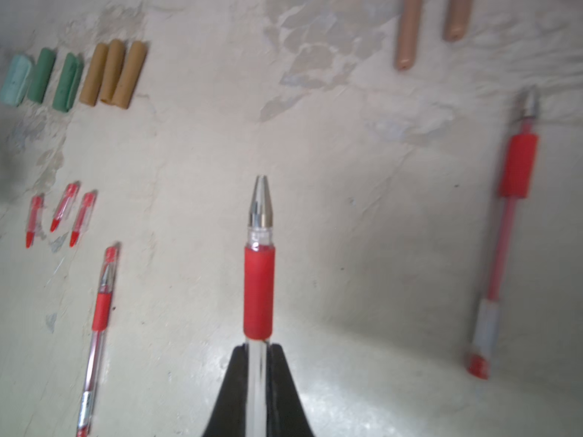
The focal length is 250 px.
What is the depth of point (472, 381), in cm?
12.7
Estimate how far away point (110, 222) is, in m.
0.232
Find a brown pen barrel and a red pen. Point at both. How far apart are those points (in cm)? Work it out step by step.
Brown pen barrel: pixel (408, 28), depth ~ 15.1 cm
Red pen: pixel (72, 188), depth ~ 24.9 cm
Offset across the image ~ 28.3 cm
Depth offset = 24.9 - 15.1 = 9.8 cm
Straight-line distance = sqrt(offset across the image**2 + depth offset**2) = sqrt(28.3**2 + 9.8**2) = 29.9 cm
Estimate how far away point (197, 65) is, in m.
0.216
